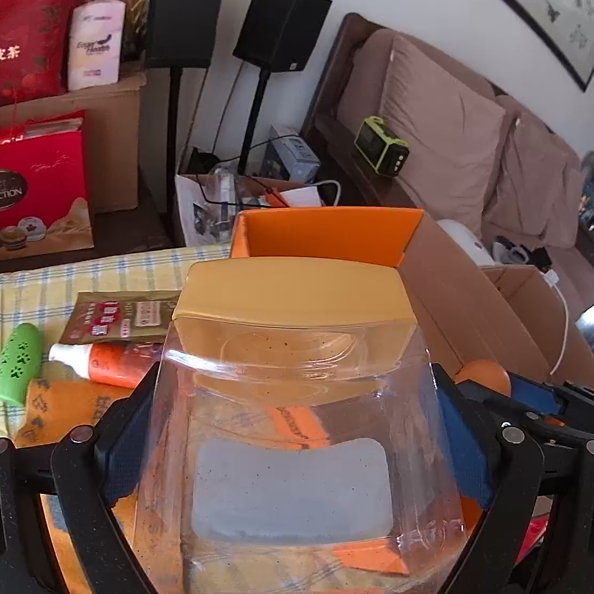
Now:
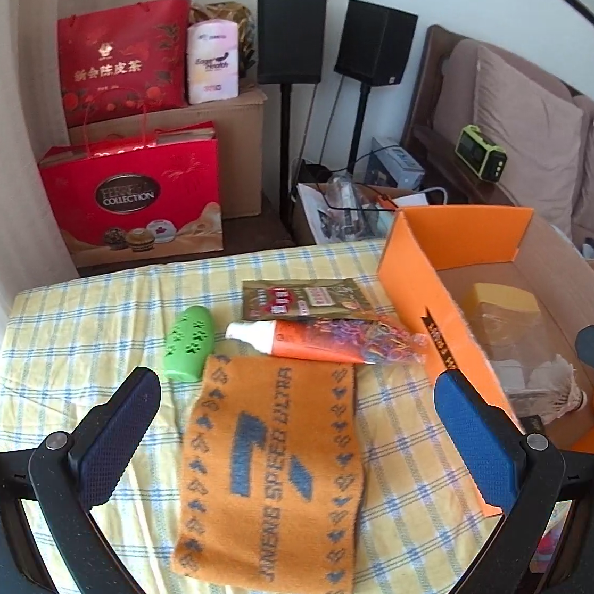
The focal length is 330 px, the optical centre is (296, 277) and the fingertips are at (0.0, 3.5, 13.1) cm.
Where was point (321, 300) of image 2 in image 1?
[148, 318]
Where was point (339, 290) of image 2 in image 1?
[171, 305]
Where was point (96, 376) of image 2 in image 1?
out of view
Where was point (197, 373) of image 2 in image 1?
[21, 399]
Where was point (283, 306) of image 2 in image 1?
[105, 327]
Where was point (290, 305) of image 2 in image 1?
[114, 324]
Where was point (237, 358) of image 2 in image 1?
[58, 384]
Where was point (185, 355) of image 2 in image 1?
[10, 379]
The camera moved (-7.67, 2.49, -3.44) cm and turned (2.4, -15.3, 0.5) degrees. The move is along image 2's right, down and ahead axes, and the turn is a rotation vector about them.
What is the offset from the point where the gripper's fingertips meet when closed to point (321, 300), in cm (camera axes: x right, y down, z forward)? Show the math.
In image 1: (148, 318)
Lens distortion: too large to triangulate
Estimated depth ≈ 31.6 cm
Right of the camera = (x - centre x) · depth / focal length = (321 - 296) · 31.6 / 330 = 2.4 cm
Down from the camera = (y - centre y) · depth / focal length = (300 - 277) · 31.6 / 330 = 2.2 cm
Offset = (right, down, depth) - fingertips = (2.4, 2.2, 31.6) - (0.0, 3.5, 13.1) = (2.4, -1.3, 18.5) cm
Between the fingers? no
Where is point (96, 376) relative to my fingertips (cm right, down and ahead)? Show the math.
In image 1: out of view, so can't triangulate
Estimated depth ≈ 25.3 cm
Right of the camera ≈ -18.4 cm
Down from the camera ≈ 9.1 cm
Offset = (right, down, depth) - fingertips = (-18.4, 9.1, 25.3) - (0.0, 3.5, 13.1) = (-18.4, 5.6, 12.2) cm
Between the fingers? no
